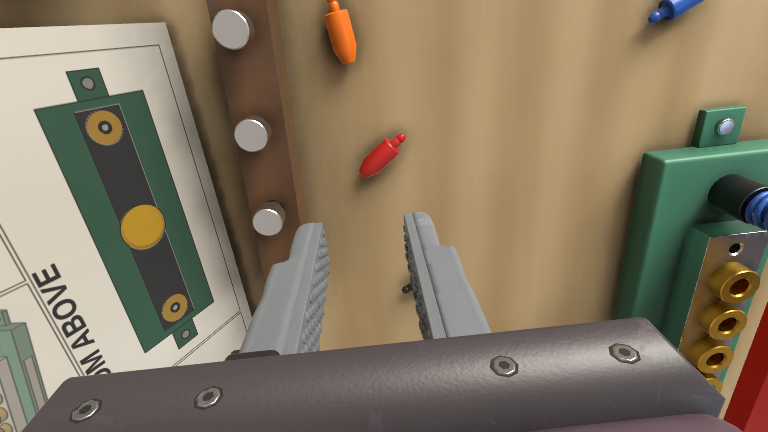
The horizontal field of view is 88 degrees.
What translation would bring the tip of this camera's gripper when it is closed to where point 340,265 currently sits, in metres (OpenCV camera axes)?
(-0.021, 0.023, 0.101)

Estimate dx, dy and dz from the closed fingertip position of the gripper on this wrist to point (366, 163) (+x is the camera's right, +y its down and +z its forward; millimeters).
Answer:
(-2, -39, 62)

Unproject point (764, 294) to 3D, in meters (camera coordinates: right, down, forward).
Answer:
(0.281, 0.058, 0.295)

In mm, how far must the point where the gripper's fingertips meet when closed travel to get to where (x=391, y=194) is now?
86

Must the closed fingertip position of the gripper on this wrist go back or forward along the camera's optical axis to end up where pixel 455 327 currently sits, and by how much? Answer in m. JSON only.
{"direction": "back", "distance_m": 0.068}

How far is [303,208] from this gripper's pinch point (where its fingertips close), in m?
0.083

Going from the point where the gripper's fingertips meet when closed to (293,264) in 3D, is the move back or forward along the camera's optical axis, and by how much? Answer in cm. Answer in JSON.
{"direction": "back", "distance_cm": 3.4}

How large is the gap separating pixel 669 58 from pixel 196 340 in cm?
31.1

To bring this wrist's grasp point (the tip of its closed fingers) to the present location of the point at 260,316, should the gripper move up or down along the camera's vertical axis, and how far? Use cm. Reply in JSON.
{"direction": "down", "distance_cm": 1.7}

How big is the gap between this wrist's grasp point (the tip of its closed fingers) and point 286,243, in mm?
79

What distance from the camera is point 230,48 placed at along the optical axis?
0.548 feet

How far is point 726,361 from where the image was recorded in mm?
257

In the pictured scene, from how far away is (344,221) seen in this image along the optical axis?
25.1 centimetres

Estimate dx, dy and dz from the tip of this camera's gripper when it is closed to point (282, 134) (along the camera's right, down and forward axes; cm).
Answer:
(-4.3, -5.0, 3.7)

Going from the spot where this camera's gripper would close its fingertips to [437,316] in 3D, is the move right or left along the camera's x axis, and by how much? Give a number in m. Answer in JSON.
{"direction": "right", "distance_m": 0.021}

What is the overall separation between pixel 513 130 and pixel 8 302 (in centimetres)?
24.7

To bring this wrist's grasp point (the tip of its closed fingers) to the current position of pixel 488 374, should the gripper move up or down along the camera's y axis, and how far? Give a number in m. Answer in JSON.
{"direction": "down", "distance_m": 0.017}

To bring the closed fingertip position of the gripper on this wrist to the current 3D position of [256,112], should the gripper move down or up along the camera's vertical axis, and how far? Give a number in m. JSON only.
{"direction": "up", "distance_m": 0.060}

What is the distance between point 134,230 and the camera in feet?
0.633

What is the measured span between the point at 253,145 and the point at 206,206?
0.216ft
